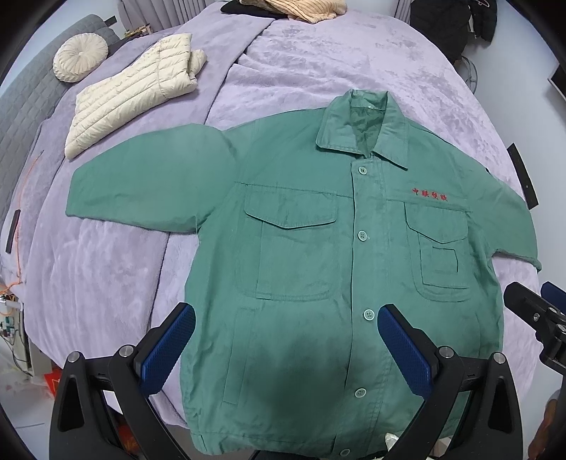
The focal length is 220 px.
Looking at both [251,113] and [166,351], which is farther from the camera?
[251,113]

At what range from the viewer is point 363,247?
0.279 m

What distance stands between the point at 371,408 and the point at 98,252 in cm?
47.7

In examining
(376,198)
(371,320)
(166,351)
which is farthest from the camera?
(376,198)

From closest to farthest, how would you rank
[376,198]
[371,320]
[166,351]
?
1. [166,351]
2. [371,320]
3. [376,198]

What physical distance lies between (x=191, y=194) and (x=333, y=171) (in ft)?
0.721

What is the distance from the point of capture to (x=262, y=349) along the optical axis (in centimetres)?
23.4

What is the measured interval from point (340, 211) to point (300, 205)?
2.30 inches

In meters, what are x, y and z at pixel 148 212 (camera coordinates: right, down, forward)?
(-0.213, -0.041, 0.289)

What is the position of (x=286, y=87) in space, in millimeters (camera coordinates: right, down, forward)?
(3, -320, 381)

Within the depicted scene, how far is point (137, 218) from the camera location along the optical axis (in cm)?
28.7

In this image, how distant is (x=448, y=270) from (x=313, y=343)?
22.9cm

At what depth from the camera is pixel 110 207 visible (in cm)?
29.1

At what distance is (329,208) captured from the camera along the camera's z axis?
30.0 centimetres

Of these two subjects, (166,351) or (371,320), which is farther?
(371,320)

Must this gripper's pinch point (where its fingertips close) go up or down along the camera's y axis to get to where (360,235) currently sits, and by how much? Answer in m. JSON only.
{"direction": "up", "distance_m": 0.039}

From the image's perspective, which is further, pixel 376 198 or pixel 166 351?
pixel 376 198

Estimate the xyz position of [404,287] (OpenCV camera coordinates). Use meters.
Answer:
(0.162, 0.065, 0.256)

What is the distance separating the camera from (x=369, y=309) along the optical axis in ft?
0.802

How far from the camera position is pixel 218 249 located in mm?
276

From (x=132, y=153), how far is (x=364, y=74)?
548 millimetres

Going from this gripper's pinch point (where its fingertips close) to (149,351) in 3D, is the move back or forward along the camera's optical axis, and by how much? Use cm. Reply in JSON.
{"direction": "back", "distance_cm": 6.4}

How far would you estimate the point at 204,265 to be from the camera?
267mm

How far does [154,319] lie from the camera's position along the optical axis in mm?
258

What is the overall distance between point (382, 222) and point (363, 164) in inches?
4.08

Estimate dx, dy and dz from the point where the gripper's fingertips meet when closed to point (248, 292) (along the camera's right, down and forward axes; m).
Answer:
(-0.044, 0.032, 0.130)

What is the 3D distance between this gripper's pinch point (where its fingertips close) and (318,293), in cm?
13.8
